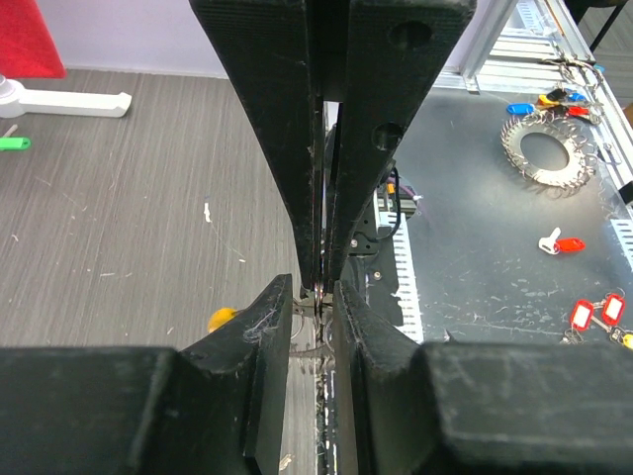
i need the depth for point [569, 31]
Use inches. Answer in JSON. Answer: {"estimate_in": 33.4}
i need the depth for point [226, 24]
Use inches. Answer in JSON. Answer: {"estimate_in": 3.0}
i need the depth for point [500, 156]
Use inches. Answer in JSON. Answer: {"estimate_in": 25.6}
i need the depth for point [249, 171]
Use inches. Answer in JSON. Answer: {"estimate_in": 23.1}
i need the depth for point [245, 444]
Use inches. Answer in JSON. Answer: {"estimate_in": 2.5}
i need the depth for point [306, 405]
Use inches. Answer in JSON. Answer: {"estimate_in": 17.3}
